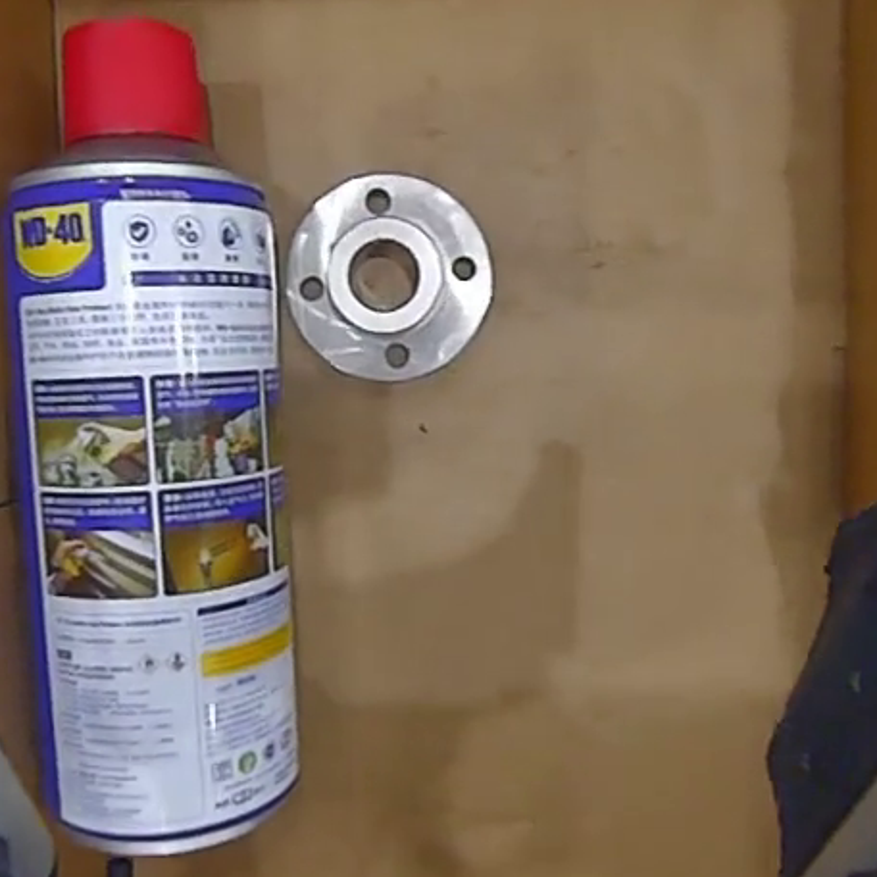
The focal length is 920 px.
If the red cap at [135, 68] and the round metal flange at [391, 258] were accidentally swapped, on which side of the round metal flange would the red cap at [135, 68] then be, left or right?
(A) left
(B) right
(B)
Starting at the red cap at [135, 68] in the picture, which direction, left or right, leads horizontally to the round metal flange?
(A) left
(B) right
(B)
